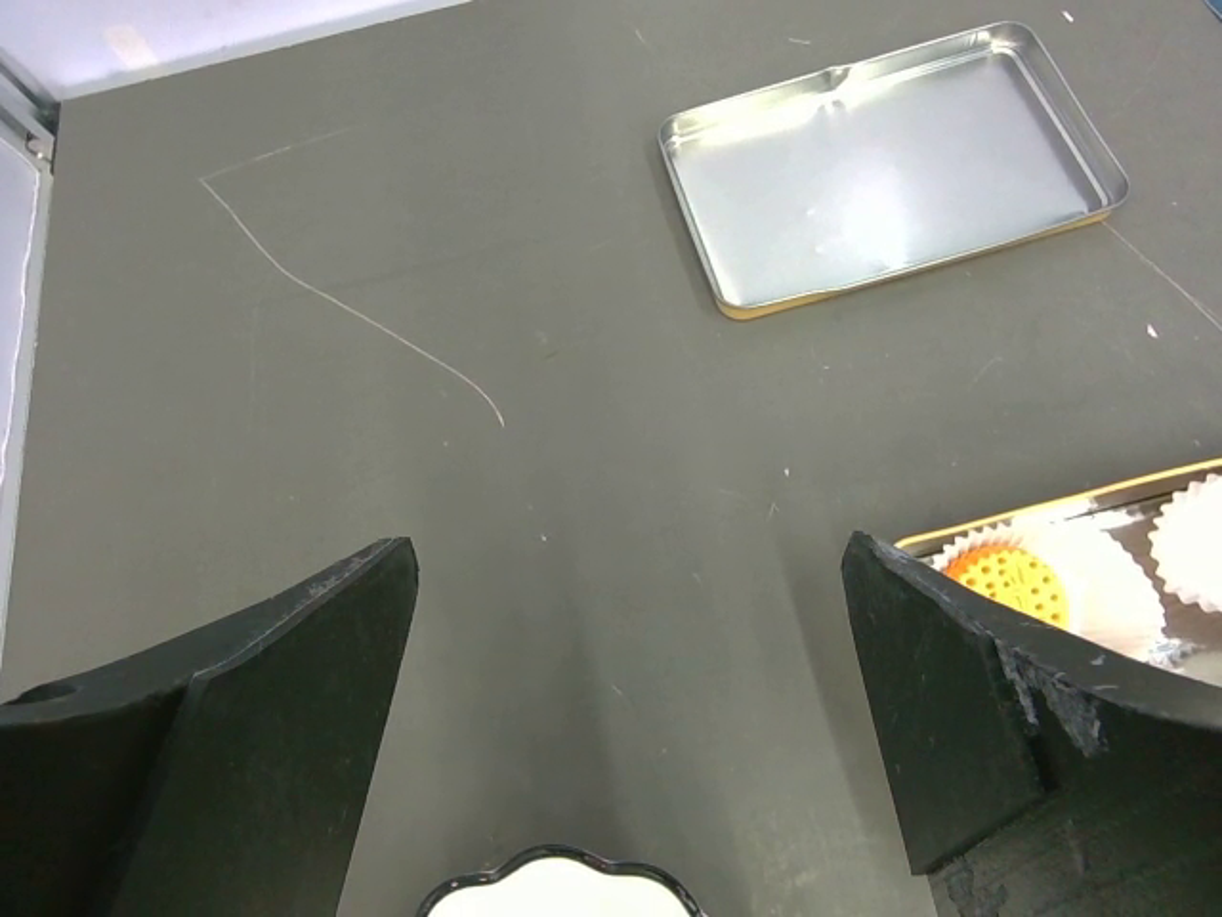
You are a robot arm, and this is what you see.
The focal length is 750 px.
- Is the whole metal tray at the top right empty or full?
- Empty
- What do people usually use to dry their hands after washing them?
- A towel
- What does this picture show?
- Two dark gripper jaws reach over a scratched dark grey surface with a shallow metal tray, part of a second tray holding white fluted paper cups and a yellow item, and the edge of a white dish with a wavy black rim.
- Can you estimate how far the dark table seen at (x=478, y=574) is from the metal lid seen at (x=888, y=172)? No need to be exact.
- About 0.27 m.
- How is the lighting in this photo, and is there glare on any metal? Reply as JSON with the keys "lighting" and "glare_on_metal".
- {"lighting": "bright", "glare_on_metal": true}
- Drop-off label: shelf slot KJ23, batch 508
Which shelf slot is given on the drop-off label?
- KJ23
